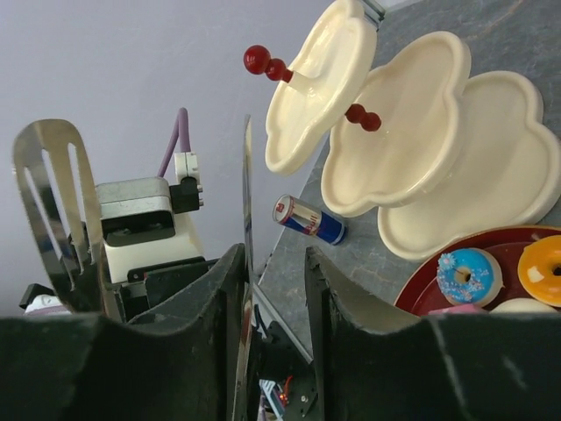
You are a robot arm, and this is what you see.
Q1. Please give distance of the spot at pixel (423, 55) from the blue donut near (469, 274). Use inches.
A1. 10.4 in.

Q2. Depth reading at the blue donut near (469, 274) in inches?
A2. 14.9 in.

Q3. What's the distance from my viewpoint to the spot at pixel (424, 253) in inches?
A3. 18.1 in.

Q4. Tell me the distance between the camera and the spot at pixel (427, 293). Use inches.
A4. 17.6 in.

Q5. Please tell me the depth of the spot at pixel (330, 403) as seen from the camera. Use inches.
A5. 3.0 in.

